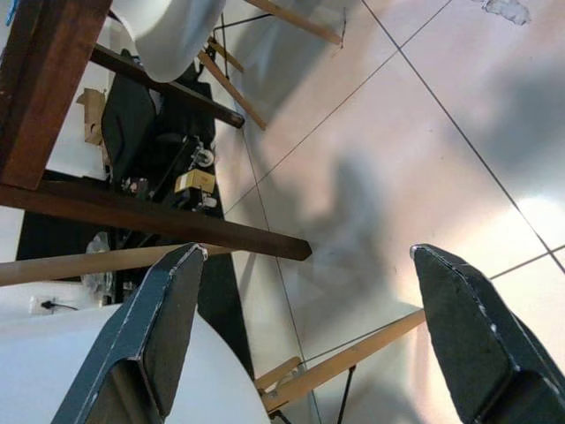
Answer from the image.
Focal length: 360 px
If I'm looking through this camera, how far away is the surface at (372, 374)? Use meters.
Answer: 0.763
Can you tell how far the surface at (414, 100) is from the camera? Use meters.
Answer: 0.829
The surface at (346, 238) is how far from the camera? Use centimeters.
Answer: 88.3
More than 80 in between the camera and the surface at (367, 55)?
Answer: no
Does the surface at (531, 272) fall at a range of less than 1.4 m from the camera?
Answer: yes
